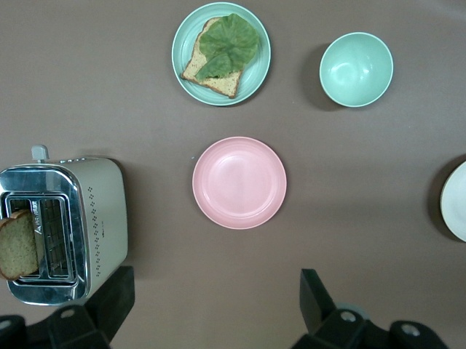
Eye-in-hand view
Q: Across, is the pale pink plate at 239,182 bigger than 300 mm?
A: No.
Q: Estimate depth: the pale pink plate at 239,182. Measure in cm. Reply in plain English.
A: The pale pink plate at 239,182 lies at roughly 62 cm from the camera.
